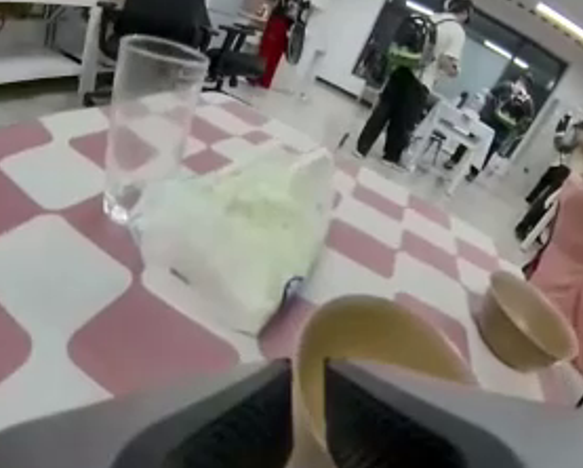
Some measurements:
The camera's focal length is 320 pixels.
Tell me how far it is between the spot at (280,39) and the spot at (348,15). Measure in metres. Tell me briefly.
Estimated: 2.55 metres.
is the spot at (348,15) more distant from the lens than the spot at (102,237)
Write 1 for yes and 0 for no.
1
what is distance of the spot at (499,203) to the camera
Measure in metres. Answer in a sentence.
I'd say 3.67 metres.
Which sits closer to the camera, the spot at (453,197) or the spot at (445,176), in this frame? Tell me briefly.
Closer: the spot at (453,197)
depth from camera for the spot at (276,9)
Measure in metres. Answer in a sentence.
The depth is 2.87 metres.
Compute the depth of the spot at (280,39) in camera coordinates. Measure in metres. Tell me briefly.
Close to 3.05 metres.
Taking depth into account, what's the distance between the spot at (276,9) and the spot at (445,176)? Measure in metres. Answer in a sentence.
They're about 2.69 metres apart.
